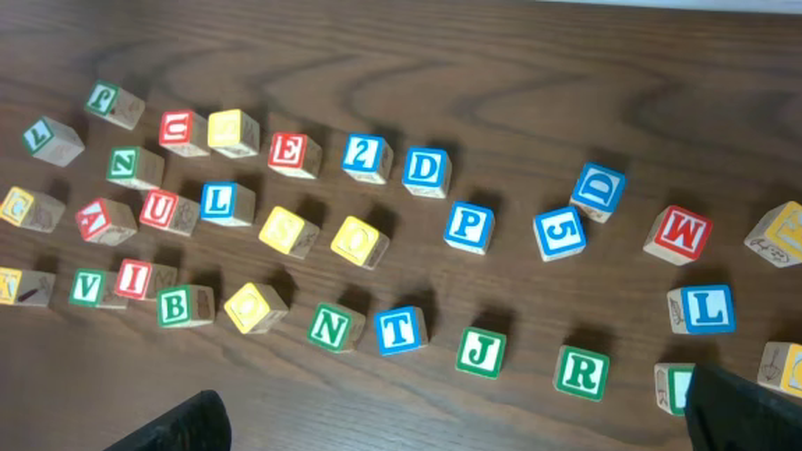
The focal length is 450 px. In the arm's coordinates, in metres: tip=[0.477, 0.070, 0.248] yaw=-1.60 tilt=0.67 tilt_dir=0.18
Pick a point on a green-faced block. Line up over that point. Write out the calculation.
Green-faced block: pixel (481, 349)
Going straight down, the gripper lands at: (495, 372)
Gap right in the image ≈ -0.009 m
Gap up in the image ≈ 0.015 m
Image right, in the arm's axes = (cos(yaw), sin(yaw)) = (cos(-1.60), sin(-1.60)) = (-0.029, -1.000)
Image up, in the arm's axes = (-sin(yaw), cos(yaw)) = (1.000, -0.029)
Move = gap right · image right + gap up · image up = -0.009 · (-0.029, -1.000) + 0.015 · (1.000, -0.029) = (0.015, 0.009) m
Target = tip + move = (0.477, 0.070) + (0.015, 0.009) = (0.492, 0.079) m
Distance to move = √(0.015² + 0.009²) = 0.017 m
Lined up before the move (within 0.02 m)? 0.017 < 0.02, so yes
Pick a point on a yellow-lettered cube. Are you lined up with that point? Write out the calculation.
Yellow-lettered cube: pixel (360, 243)
Going straight down, the gripper lands at: (495, 372)
Gap right in the image ≈ -0.100 m
Gap up in the image ≈ 0.092 m
Image right, in the arm's axes = (cos(yaw), sin(yaw)) = (cos(-1.60), sin(-1.60)) = (-0.029, -1.000)
Image up, in the arm's axes = (-sin(yaw), cos(yaw)) = (1.000, -0.029)
Move = gap right · image right + gap up · image up = -0.100 · (-0.029, -1.000) + 0.092 · (1.000, -0.029) = (0.095, 0.097) m
Target = tip + move = (0.477, 0.070) + (0.095, 0.097) = (0.572, 0.167) m
Distance to move = √(0.095² + 0.097²) = 0.136 m
Lined up (within 0.02 m)? 0.136 ≥ 0.02, so no
